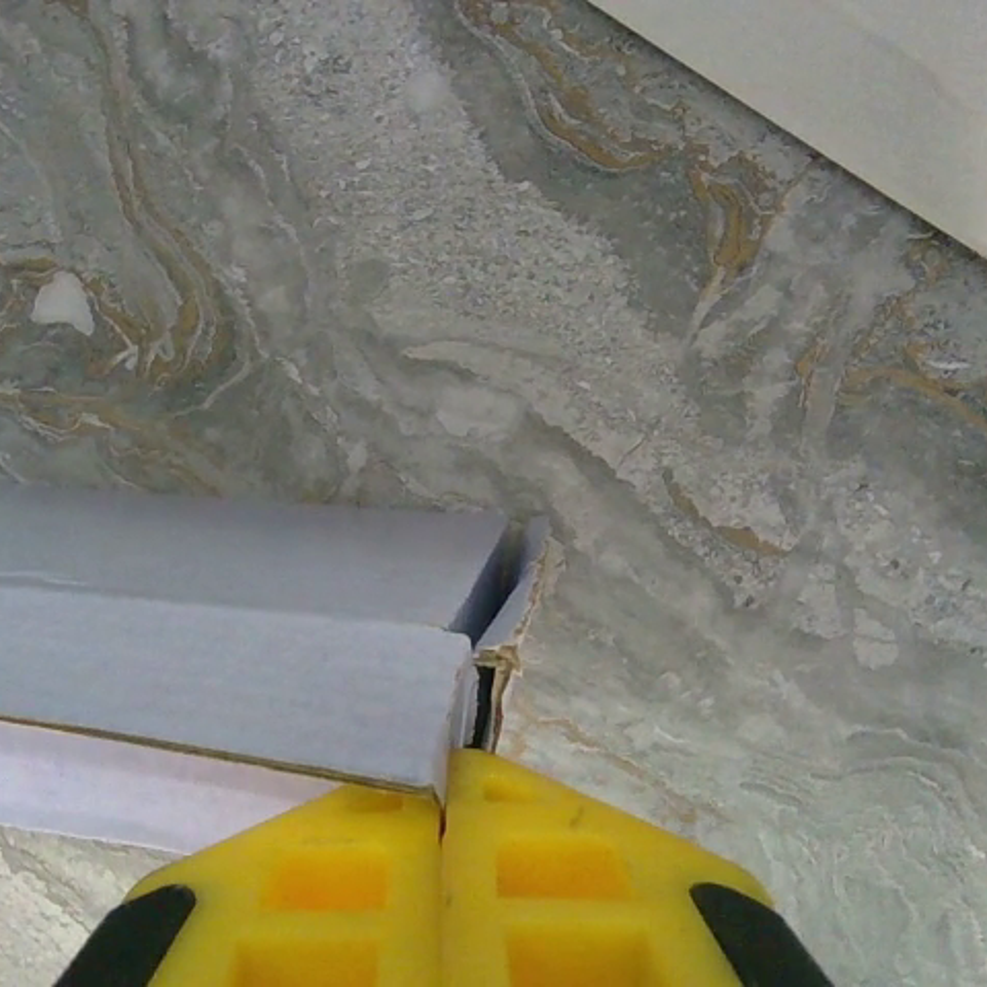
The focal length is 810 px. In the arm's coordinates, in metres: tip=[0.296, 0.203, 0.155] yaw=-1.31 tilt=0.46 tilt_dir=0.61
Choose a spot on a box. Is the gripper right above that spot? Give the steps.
Box: at (948, 101)
Going straight down, the gripper lands at: (521, 612)
Gap right in the image: about 0.113 m
Gap up in the image: about 0.133 m
Image right, in the arm's axes = (cos(yaw), sin(yaw)) = (cos(-1.31), sin(-1.31)) = (0.258, -0.966)
Image up, in the arm's axes = (-sin(yaw), cos(yaw)) = (0.966, 0.258)
Move = gap right * image right + gap up * image up = 0.113 * (0.258, -0.966) + 0.133 * (0.966, 0.258) = (0.158, -0.075) m
Target = tip + move = (0.296, 0.203) + (0.158, -0.075) = (0.454, 0.128) m
Length of the move = sqrt(0.158^2 + (-0.075)^2) = 0.175 m
Lined up (within 0.02 m)? 0.175 >= 0.02, so no
